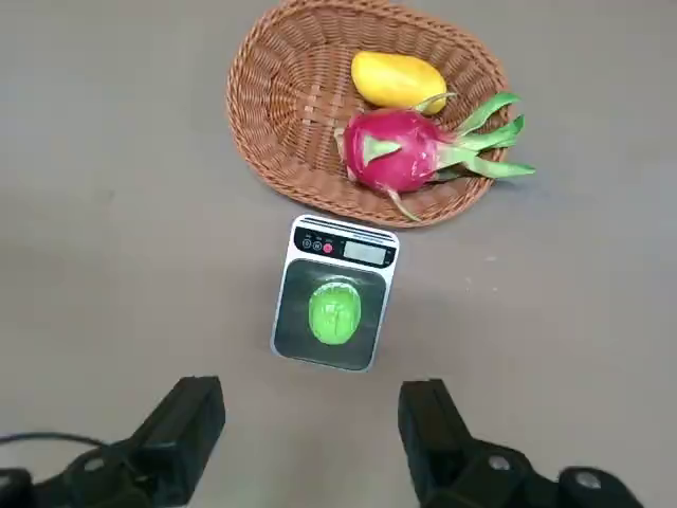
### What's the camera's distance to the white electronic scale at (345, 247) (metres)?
0.556

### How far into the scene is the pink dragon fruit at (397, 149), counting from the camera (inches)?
17.0

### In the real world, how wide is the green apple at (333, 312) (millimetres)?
62

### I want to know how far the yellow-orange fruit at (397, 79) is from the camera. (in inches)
18.7

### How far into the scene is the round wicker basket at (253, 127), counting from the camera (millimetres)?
520

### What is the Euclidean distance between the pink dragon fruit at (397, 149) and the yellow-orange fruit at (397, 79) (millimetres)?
103

